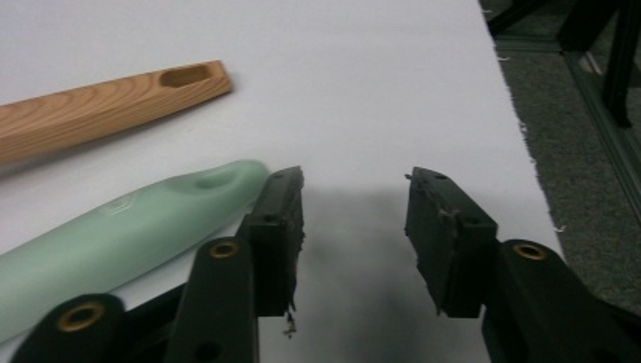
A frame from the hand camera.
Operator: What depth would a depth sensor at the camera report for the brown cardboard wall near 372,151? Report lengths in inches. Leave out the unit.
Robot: brown cardboard wall not found
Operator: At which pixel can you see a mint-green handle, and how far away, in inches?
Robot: 119,235, 4 in
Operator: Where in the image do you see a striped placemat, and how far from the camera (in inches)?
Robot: no striped placemat in this image
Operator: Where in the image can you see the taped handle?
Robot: not visible
